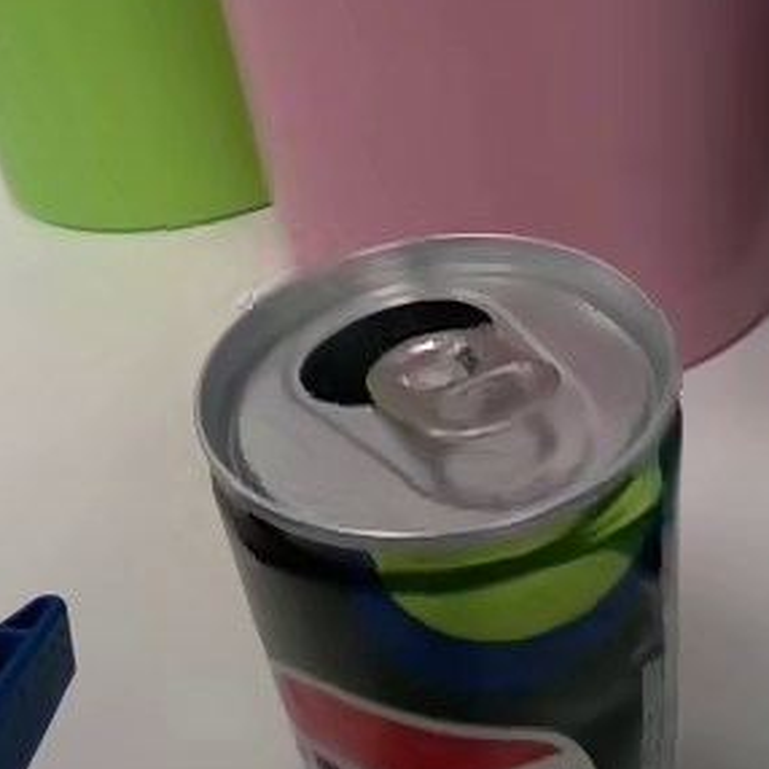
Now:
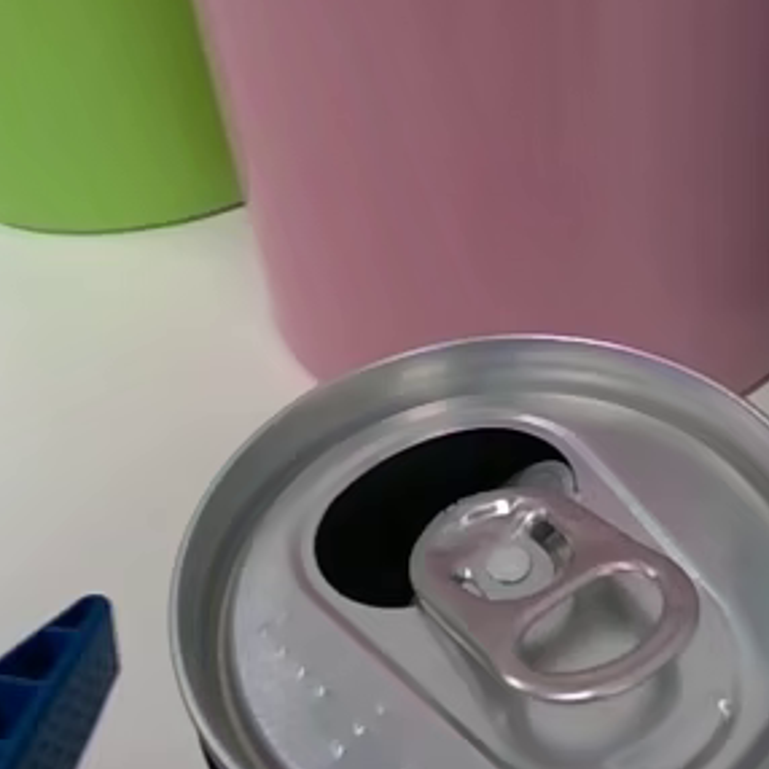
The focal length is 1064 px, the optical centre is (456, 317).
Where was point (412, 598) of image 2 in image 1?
[368, 398]
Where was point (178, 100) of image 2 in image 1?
[212, 110]
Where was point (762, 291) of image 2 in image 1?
[723, 264]
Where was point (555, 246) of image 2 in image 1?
[533, 218]
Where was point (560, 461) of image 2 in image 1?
[486, 320]
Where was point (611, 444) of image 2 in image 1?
[526, 307]
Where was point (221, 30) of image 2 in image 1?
[248, 38]
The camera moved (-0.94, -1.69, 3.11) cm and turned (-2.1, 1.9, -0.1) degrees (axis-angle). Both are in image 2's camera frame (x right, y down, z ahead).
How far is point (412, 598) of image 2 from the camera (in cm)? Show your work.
Same point in image 1: (368, 398)
Lens distortion: small
Without the rotation = (368, 398) rotated by (2.1, -1.9, 0.1) degrees = (332, 359)
Parallax in y = 359 − 598 = -239 px
Pixels from centre = 359 − 317 = 42 px
Depth = (focal length × move down − pixels from centre × move ahead) / parallax = (1064 × (-1.69) − 42 × 3.11) / (-239) = (-1798.16 − 130.62) / (-239) = -1928.78 / (-239) = 8.1 cm
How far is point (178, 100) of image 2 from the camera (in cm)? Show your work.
Same point in image 1: (212, 110)
Lens distortion: small
Without the rotation = (212, 110) rotated by (2.1, -1.9, 0.1) degrees = (173, 67)
Parallax in y = 67 − 100 = -33 px
Pixels from centre = 67 − 317 = -250 px
Depth = (focal length × move down − pixels from centre × move ahead) / parallax = (1064 × (-1.69) − (-250) × 3.11) / (-33) = (-1798.16 − (-777.5)) / (-33) = -1020.66 / (-33) = 30.9 cm
